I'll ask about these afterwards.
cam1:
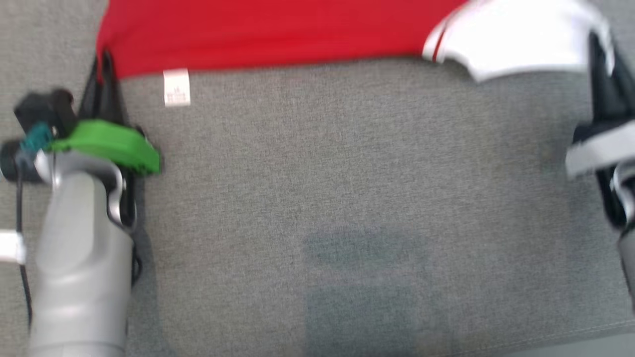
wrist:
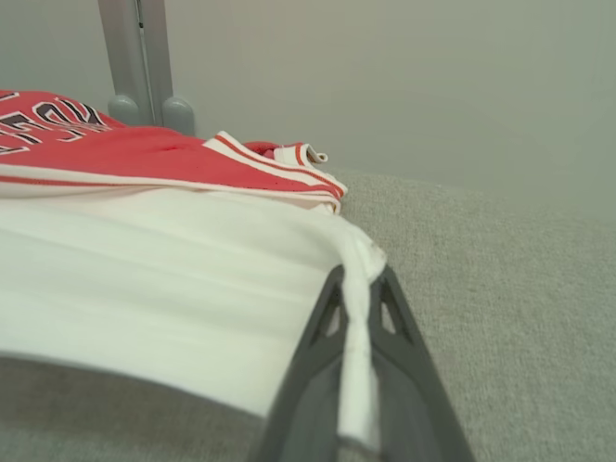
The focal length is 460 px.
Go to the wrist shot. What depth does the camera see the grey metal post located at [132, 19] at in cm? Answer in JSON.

{"answer_cm": 54.6}

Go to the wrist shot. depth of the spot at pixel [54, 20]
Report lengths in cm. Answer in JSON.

{"answer_cm": 55.1}

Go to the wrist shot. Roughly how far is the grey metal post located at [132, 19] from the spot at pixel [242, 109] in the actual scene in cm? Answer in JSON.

{"answer_cm": 15.8}

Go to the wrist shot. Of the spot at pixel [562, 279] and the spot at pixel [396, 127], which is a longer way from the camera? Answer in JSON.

{"answer": "spot at pixel [396, 127]"}

